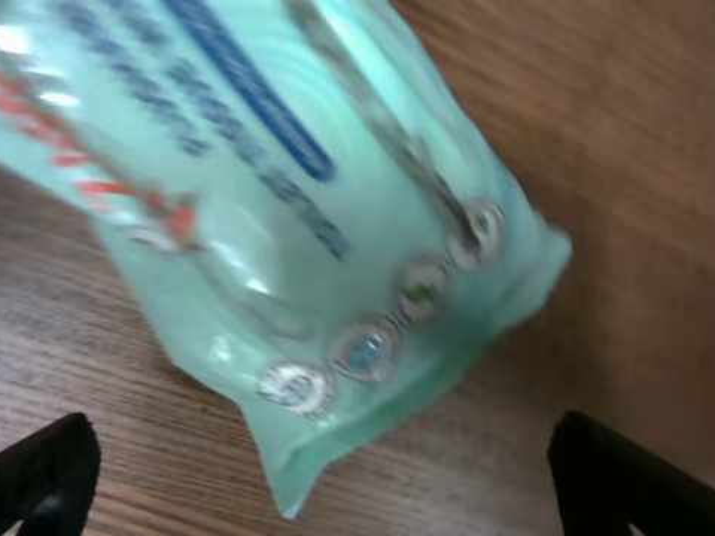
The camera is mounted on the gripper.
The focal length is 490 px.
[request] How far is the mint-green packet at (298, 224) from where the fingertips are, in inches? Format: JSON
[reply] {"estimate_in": 1.7}
